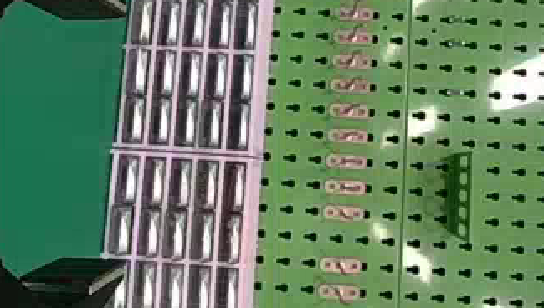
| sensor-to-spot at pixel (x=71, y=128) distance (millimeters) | 475 |
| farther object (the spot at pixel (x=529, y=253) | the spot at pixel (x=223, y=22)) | spot at pixel (x=529, y=253) |
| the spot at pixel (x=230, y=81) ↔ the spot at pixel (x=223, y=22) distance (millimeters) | 95 |
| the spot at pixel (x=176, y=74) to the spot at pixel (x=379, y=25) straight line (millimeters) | 408 |
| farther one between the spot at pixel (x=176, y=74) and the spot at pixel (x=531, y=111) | spot at pixel (x=531, y=111) |
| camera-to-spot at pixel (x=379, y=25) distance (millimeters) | 702 |
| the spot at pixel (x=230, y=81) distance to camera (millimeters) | 568 |
